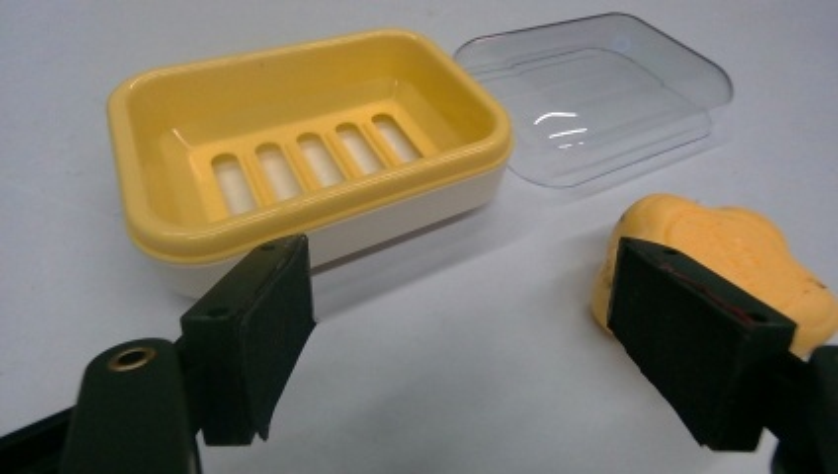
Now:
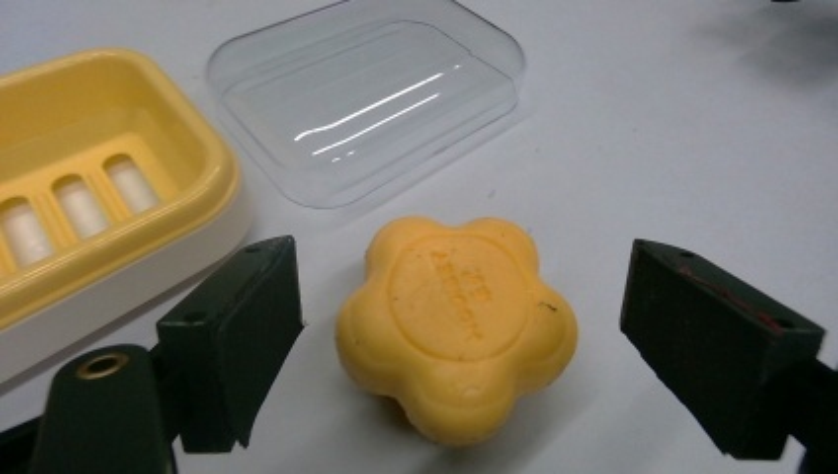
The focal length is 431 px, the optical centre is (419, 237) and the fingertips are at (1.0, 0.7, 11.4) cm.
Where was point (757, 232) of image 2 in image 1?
out of view
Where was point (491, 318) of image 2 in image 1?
[763, 282]
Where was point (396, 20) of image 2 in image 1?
[591, 47]
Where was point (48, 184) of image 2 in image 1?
[333, 127]
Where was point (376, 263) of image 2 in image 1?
[645, 224]
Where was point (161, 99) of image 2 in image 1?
[442, 72]
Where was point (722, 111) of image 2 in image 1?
out of view
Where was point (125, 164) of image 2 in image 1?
[383, 123]
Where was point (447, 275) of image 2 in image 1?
[717, 243]
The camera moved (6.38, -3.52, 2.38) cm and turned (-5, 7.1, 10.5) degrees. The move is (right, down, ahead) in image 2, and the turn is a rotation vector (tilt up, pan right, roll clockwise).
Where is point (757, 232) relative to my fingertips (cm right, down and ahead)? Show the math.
In image 1: out of view, so can't triangulate
Estimated depth ≈ 17.4 cm
Right of the camera ≈ 13.9 cm
Down from the camera ≈ -0.2 cm
From the fingertips = (right, down, depth) - fingertips = (13.9, -0.2, 17.4) - (1.0, 0.7, 11.4) = (12.9, -0.9, 6.0) cm
Between the fingers? no
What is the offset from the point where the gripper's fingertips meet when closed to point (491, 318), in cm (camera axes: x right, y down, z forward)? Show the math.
In image 1: (763, 282)
Lens distortion: small
Without the rotation = (763, 282) rotated by (5, -7.1, -10.5) degrees = (682, 189)
Disparity in x = 682 - 491 = 191 px
Pixels from centre = 682 - 419 = 263 px
Depth = (focal length * move right - pixels from centre * move ahead) / disparity = (431 * 6.38 - 263 * 2.38) / 191 = (2749.78 - 625.94) / 191 = 2123.84 / 191 = 11.1 cm
Right of the camera = (x - centre x) * depth / focal length = (491 - 419) * 11.1 / 431 = 1.9 cm
Down from the camera = (y - centre y) * depth / focal length = (318 - 237) * 11.1 / 431 = 2.1 cm
From the fingertips = (right, down, depth) - fingertips = (1.9, 2.1, 11.1) - (1.0, 0.7, 11.4) = (0.9, 1.4, -0.3) cm
Between the fingers? maybe
